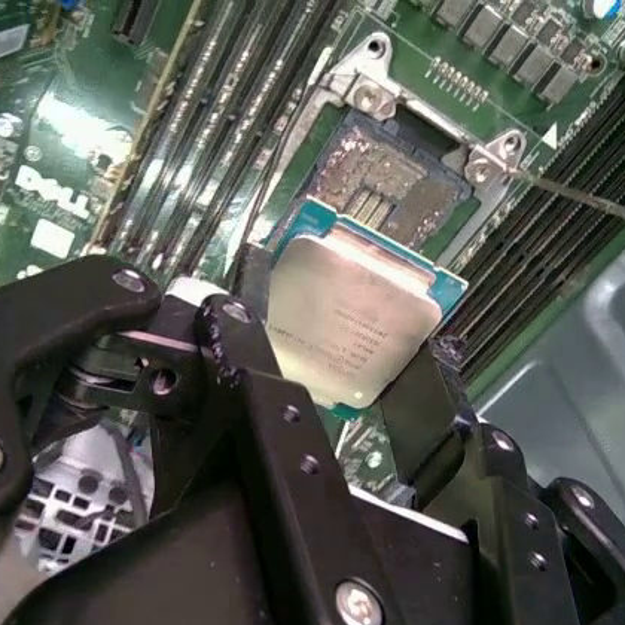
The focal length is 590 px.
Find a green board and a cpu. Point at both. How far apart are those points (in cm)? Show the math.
Green board: at (81, 101), depth ~ 19.2 cm
Cpu: at (353, 332), depth ~ 14.7 cm
Gap across the image ~ 11.5 cm
Depth gap = 19.2 - 14.7 = 4.5 cm
Distance = sqrt(gap across the image**2 + depth gap**2) = sqrt(11.5**2 + 4.5**2) = 12.3 cm
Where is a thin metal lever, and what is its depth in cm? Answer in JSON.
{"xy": [587, 198], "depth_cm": 15.9}
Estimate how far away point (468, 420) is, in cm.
12.6
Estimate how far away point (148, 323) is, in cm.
10.3
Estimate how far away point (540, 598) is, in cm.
7.8
